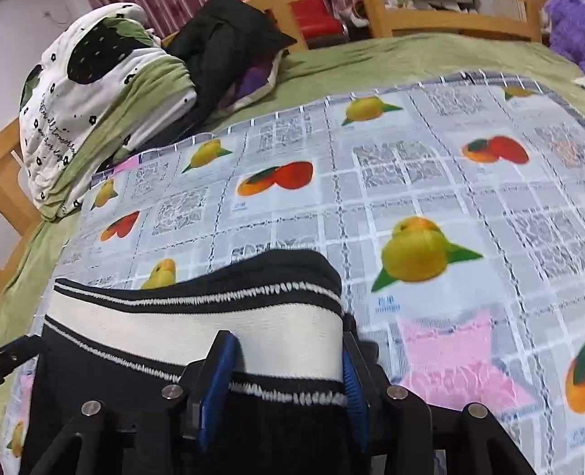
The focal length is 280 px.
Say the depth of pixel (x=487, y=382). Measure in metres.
Roughly 0.117 metres.
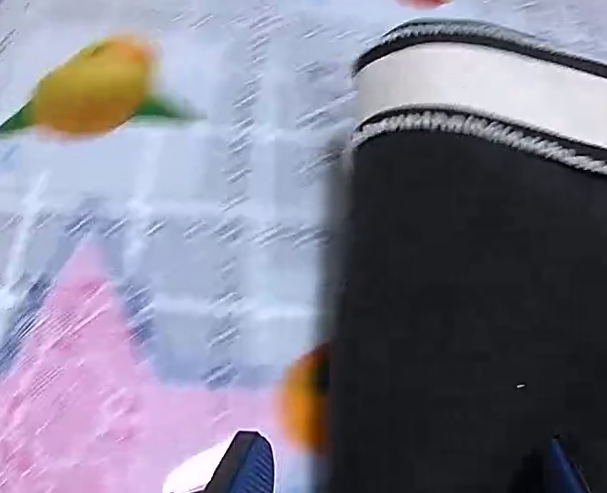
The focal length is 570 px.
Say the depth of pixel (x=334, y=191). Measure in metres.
Roughly 0.207 metres.
